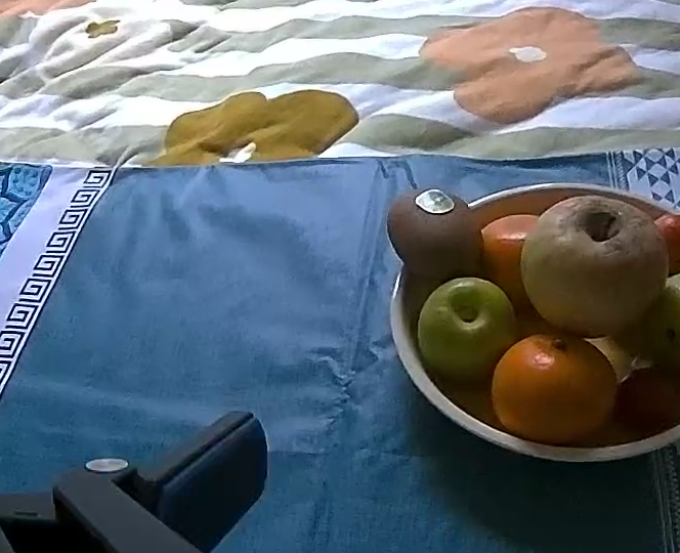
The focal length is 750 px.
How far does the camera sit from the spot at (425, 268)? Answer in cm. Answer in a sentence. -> The spot at (425, 268) appears at a camera distance of 40.8 centimetres.
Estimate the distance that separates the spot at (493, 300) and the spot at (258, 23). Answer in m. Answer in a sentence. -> The real-world distance between the spot at (493, 300) and the spot at (258, 23) is approximately 0.924 metres.
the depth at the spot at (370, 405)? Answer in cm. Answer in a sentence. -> The camera sees the spot at (370, 405) at a depth of 40.8 centimetres.
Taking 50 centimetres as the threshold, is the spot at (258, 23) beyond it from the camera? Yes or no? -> Yes.
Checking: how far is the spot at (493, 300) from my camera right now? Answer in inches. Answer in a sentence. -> The spot at (493, 300) is at a depth of 14.9 inches.
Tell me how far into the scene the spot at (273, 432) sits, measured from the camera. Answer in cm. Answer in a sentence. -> Along the camera's viewing axis, the spot at (273, 432) is 40.9 centimetres out.
